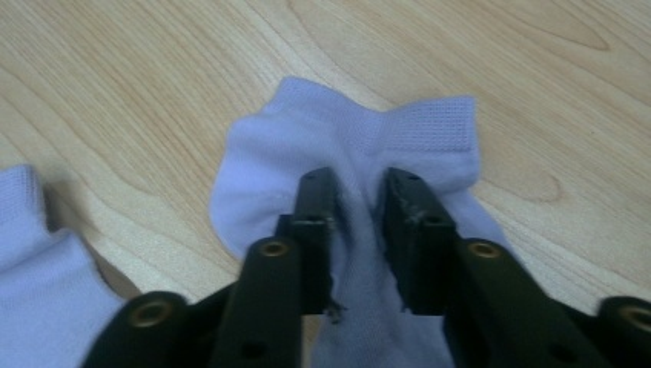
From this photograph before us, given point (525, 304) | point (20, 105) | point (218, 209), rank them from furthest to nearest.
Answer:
point (20, 105) → point (218, 209) → point (525, 304)

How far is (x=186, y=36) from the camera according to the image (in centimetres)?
13.2

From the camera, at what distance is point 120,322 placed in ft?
0.182

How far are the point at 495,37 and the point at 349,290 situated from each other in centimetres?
11.4

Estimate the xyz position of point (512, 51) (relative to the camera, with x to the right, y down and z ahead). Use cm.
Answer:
(7.3, -5.2, 13.0)

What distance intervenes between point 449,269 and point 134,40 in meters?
0.141

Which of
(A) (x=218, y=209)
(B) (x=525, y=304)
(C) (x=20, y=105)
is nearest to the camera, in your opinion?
(B) (x=525, y=304)

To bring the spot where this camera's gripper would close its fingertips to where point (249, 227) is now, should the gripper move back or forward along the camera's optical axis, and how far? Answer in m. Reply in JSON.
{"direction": "back", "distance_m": 0.018}

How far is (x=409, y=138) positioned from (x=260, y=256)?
56 millimetres

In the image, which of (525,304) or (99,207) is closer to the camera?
(525,304)

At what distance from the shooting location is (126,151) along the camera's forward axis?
0.120 m

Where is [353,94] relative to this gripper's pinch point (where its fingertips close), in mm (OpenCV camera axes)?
(2, -39, 11)

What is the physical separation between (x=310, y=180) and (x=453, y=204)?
4.2 centimetres

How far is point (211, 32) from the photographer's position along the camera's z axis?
0.434 ft

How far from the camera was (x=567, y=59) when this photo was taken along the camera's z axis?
0.422 ft

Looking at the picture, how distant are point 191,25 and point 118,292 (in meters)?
0.103

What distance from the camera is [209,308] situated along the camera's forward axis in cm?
6.3

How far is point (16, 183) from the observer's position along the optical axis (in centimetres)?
10.4

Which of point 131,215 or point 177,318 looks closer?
point 177,318

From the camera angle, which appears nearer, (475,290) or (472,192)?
(475,290)

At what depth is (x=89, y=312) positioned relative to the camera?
0.088 metres

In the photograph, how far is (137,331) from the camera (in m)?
0.054

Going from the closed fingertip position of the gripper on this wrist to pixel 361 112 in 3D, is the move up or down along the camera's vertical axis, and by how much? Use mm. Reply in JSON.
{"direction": "up", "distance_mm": 29}

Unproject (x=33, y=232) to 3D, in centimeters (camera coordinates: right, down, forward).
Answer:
(-8.9, 1.5, 10.2)

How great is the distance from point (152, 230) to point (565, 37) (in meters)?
0.172

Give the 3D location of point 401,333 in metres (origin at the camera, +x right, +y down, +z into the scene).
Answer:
(0.021, 0.040, 0.090)

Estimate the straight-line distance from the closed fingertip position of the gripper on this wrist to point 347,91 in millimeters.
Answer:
40
